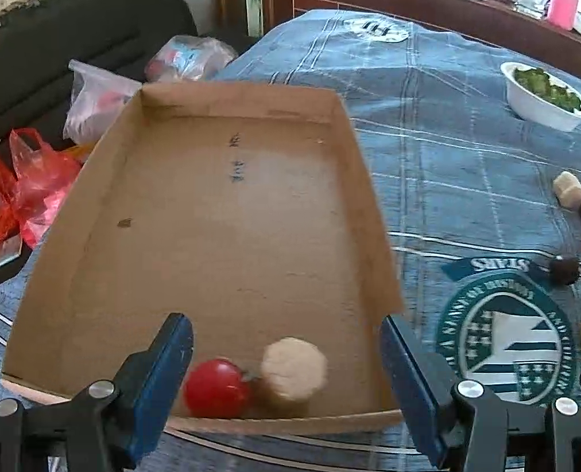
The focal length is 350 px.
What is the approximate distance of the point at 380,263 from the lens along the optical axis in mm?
207

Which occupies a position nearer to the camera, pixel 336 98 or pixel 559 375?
pixel 559 375

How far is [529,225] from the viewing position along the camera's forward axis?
0.849 ft

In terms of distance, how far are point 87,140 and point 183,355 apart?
2.839ft

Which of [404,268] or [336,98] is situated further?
[336,98]

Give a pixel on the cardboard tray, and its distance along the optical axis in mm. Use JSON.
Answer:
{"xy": [233, 206], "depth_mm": 256}

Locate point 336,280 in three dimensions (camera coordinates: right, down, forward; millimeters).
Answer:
(29, 28, 220)

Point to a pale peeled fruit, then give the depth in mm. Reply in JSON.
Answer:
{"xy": [293, 369], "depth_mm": 152}

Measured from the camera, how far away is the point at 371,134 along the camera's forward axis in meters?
0.341

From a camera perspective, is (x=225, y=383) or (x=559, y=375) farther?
(x=559, y=375)

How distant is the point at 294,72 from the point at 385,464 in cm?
39.1

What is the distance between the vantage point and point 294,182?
0.916 ft

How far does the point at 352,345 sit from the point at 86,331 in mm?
156

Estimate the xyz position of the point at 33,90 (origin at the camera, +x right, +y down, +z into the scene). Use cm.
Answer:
(-71.0, -39.9, 72.8)

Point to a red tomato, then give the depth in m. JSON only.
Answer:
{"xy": [216, 388], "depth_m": 0.145}

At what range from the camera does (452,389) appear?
0.247ft

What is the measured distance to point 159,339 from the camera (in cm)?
9.6

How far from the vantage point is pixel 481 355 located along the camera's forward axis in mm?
187

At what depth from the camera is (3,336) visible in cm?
17.5

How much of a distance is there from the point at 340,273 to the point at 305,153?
12.8 cm
